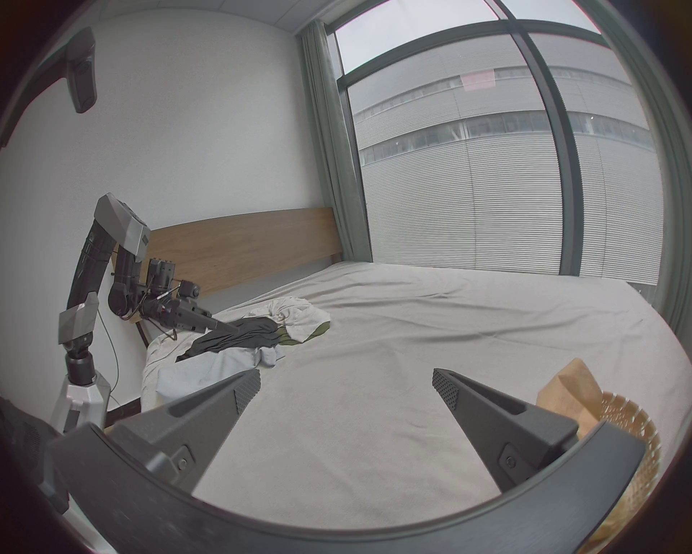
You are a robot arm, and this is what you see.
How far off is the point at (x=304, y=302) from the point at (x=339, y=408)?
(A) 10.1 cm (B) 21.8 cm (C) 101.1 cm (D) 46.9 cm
(D)
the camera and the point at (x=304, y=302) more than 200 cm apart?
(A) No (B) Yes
(A)
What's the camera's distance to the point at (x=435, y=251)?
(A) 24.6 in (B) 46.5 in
(B)
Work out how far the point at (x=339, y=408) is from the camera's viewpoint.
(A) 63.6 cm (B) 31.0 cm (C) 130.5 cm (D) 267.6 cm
(B)
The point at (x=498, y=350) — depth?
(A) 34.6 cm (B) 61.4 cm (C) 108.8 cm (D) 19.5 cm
(A)
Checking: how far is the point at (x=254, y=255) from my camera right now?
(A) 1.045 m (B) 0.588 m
(A)
